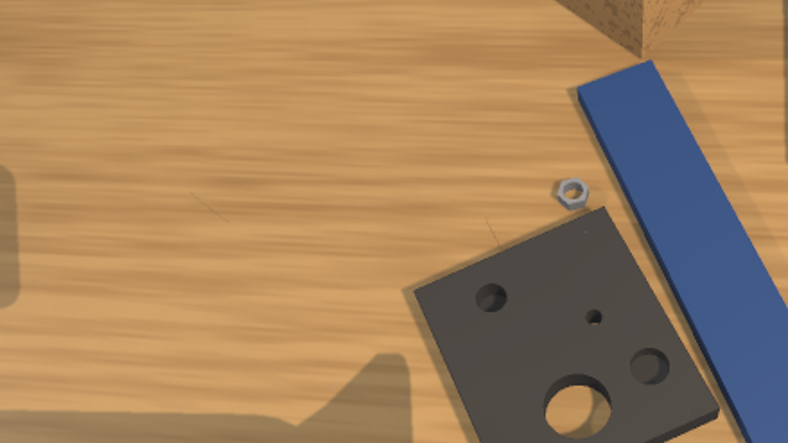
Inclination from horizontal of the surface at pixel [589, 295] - 0 degrees
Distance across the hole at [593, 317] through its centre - 0.005 metres
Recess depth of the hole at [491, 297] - 0.009 metres
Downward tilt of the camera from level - 59 degrees
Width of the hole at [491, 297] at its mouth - 0.010 metres
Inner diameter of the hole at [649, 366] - 0.012 metres
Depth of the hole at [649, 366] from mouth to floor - 0.006 metres
